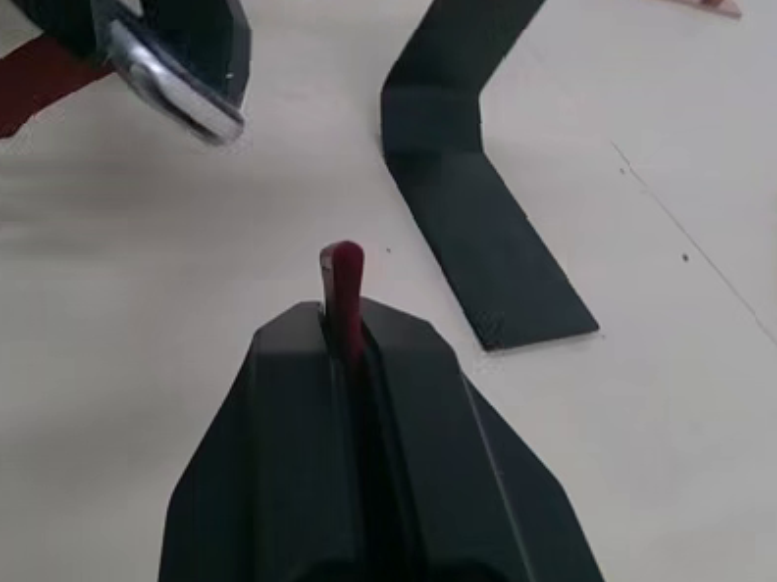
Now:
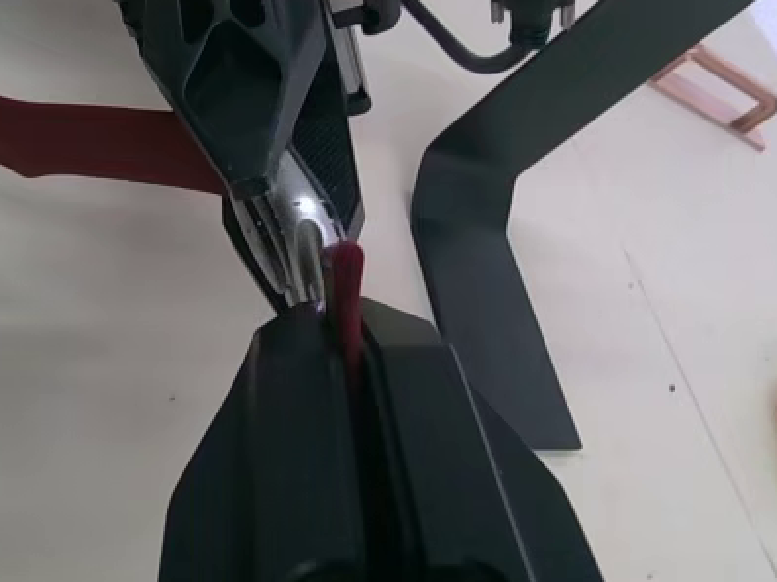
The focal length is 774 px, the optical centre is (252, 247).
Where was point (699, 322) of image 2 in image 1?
[702, 191]
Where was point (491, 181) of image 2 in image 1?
[455, 104]
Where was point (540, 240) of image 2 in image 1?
[519, 148]
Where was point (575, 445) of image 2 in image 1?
[593, 328]
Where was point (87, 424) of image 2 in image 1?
[108, 397]
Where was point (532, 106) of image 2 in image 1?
[468, 20]
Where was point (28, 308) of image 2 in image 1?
[33, 308]
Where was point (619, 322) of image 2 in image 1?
[617, 208]
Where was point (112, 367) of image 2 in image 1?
[122, 343]
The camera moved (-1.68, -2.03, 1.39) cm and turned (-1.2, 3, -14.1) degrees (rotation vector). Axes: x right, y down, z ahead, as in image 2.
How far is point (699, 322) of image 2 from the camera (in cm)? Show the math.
Match in image 1: (702, 191)
Lens distortion: small
Without the rotation = (702, 191) rotated by (1.2, -3, 14.1) degrees = (652, 280)
Shift in x = 652 − 699 = -47 px
Pixels from centre = 652 − 252 = 400 px
Depth = (focal length × move right − pixels from centre × move ahead) / shift = (774 × (-1.68) − 400 × 1.39) / (-47) = (-1300.32 − 556) / (-47) = -1856.32 / (-47) = 39.5 cm
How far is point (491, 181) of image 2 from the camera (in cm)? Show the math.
Match in image 1: (455, 104)
Lens distortion: small
Without the rotation = (455, 104) rotated by (1.2, -3, 14.1) degrees = (443, 138)
Shift in x = 443 − 491 = -48 px
Pixels from centre = 443 − 252 = 191 px
Depth = (focal length × move right − pixels from centre × move ahead) / shift = (774 × (-1.68) − 191 × 1.39) / (-48) = (-1300.32 − 265.49) / (-48) = -1565.81 / (-48) = 32.6 cm
